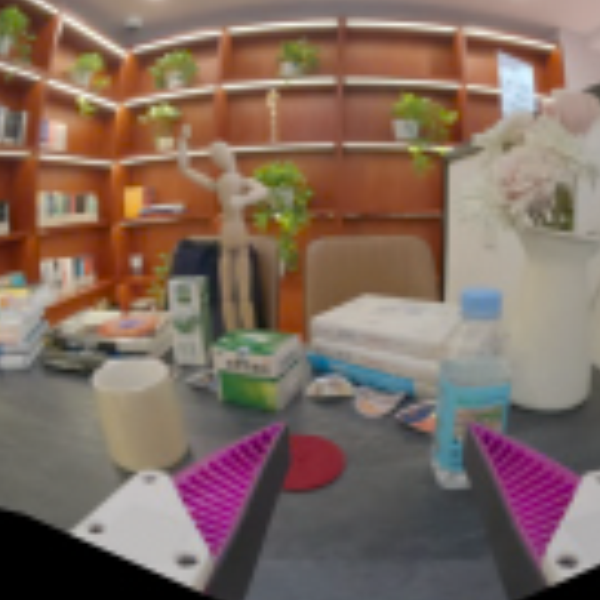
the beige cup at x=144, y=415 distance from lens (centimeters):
33
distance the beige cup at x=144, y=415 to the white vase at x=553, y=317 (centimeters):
44
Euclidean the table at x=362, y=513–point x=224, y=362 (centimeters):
26
